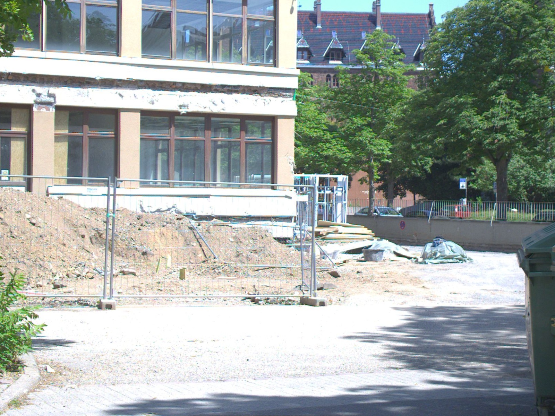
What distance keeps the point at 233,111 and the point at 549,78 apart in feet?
57.8

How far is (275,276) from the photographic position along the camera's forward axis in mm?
25621

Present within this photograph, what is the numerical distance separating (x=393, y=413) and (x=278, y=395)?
1.22 m

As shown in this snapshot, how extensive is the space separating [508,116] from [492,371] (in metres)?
37.8

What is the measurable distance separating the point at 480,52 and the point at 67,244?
99.3 ft

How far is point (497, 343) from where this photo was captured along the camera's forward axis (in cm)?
1388

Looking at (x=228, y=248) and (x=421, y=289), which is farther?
(x=228, y=248)

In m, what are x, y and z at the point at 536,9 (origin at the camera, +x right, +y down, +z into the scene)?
(10.75, -8.21, 49.53)

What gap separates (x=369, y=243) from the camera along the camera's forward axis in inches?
1652

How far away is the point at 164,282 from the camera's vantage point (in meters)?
22.3

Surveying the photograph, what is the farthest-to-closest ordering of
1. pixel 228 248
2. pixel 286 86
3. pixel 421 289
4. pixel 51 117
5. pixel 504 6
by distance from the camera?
pixel 504 6
pixel 286 86
pixel 51 117
pixel 228 248
pixel 421 289

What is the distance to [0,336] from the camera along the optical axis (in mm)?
10082

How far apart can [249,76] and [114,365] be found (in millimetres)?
30118

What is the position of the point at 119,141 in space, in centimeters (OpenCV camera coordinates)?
(-538, -225, 4048)

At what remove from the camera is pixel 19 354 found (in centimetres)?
1047

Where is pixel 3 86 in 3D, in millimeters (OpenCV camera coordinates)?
(-8449, -3732, 36601)

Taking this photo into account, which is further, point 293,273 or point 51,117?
point 51,117

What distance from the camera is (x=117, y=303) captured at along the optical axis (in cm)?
1815

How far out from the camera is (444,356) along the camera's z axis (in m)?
12.4

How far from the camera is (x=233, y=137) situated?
4059 centimetres

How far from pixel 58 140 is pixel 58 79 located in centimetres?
194

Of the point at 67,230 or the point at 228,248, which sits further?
the point at 228,248

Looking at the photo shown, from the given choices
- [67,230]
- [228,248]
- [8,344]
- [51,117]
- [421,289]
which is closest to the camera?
[8,344]
